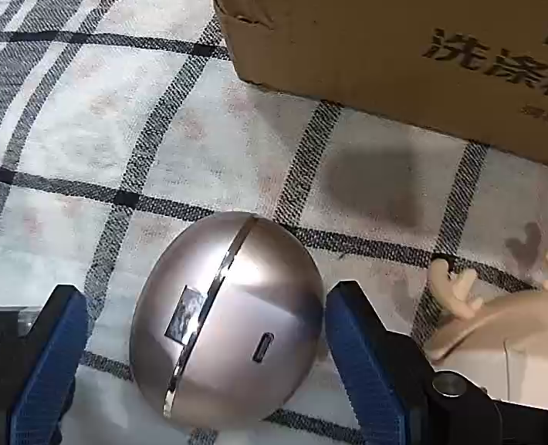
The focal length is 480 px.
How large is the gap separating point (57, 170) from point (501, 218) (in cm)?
15.4

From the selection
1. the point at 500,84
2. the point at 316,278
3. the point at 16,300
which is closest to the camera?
the point at 500,84

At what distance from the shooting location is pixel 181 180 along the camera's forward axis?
154 mm

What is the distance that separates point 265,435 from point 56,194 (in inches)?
4.30

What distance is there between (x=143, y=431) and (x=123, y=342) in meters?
0.031

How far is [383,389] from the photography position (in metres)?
0.086

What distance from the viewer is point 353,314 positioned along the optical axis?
107 mm

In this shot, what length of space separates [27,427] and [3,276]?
0.100m

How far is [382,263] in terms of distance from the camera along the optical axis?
0.146 metres

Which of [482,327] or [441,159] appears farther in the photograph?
[441,159]

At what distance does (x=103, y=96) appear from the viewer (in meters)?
0.160

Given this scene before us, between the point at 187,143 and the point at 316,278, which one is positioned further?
the point at 187,143

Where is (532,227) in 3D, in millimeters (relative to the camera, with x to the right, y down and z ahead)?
(87, 4, 143)

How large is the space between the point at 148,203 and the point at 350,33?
0.087 meters

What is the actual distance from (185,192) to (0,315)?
0.243 feet

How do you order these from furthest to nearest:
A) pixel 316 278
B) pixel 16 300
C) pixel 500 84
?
pixel 16 300 > pixel 316 278 > pixel 500 84

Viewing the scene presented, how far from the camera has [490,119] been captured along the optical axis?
0.400 feet

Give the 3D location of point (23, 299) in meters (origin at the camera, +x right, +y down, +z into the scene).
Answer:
(-0.088, 0.030, 0.152)

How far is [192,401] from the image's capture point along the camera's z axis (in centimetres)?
11.9

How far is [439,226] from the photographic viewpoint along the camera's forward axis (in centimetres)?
14.6

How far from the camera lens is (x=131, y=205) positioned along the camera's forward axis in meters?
0.154

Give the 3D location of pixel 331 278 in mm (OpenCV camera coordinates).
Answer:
(18, 17, 146)

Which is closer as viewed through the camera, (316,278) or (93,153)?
(316,278)
